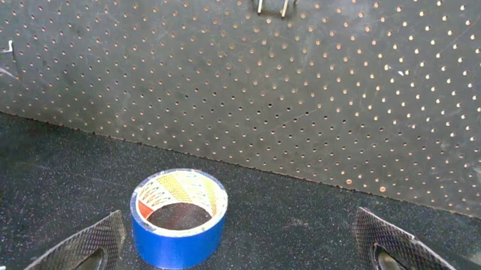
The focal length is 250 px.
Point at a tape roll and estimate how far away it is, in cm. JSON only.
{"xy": [177, 248], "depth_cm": 21.1}
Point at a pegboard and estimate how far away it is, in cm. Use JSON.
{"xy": [323, 94], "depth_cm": 31.8}
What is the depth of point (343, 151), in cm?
34.6
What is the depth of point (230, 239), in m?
0.266
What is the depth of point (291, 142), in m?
0.351
